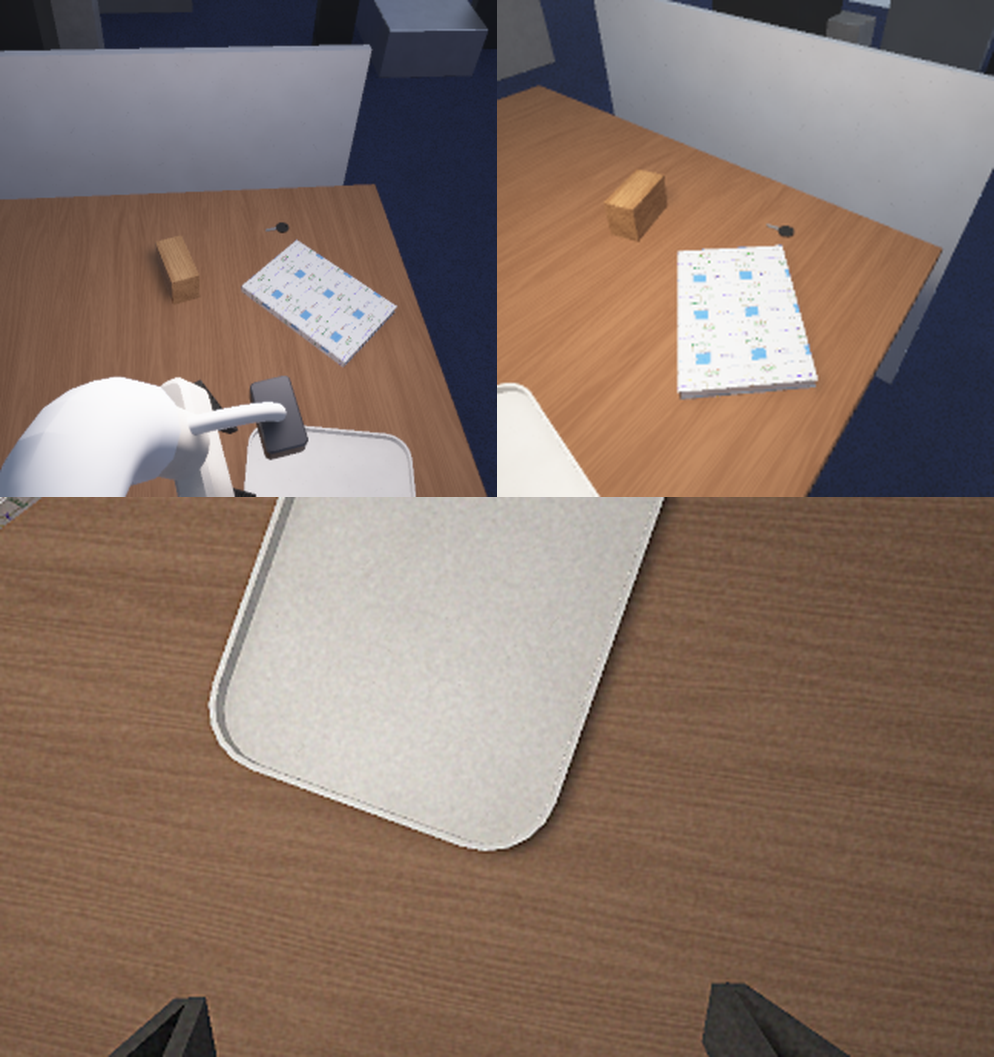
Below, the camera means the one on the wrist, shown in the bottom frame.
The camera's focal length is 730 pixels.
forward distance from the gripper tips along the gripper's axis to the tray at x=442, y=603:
307 millimeters
